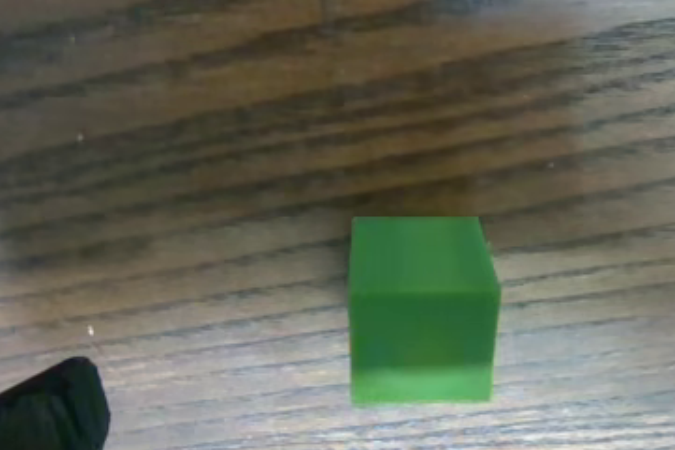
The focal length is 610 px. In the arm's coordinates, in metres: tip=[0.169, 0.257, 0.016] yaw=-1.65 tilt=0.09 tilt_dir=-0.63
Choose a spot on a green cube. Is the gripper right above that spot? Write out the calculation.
Green cube: at (423, 312)
Going straight down, the gripper lands at: (401, 354)
Error right in the image ≈ 0.004 m
Error up in the image ≈ 0.009 m
Image right, in the arm's axes = (cos(yaw), sin(yaw)) = (cos(-1.65), sin(-1.65)) = (-0.079, -0.997)
Image up, in the arm's axes = (-sin(yaw), cos(yaw)) = (0.997, -0.079)
Move = error right · image right + error up · image up = 0.004 · (-0.079, -0.997) + 0.009 · (0.997, -0.079) = (0.009, -0.005) m
Goal = tip + move = (0.169, 0.257) + (0.009, -0.005) = (0.178, 0.252) m
Length of the move = √(0.009² + (-0.005)²) = 0.010 m
Lined up (within 0.02 m)? 0.010 < 0.02, so yes
